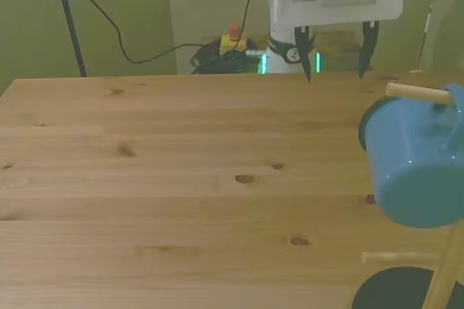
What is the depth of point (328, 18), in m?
0.724
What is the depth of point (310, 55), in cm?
76.0
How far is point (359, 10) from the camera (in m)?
0.718
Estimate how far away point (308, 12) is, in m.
0.720
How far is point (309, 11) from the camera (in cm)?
71.9
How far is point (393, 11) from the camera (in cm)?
71.8
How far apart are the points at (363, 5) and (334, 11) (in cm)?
4.3
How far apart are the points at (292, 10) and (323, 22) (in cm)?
5.3
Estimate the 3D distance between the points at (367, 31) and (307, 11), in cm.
10.5
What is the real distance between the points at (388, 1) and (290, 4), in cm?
14.8
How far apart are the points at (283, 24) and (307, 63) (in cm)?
8.1
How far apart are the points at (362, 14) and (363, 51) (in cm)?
6.4
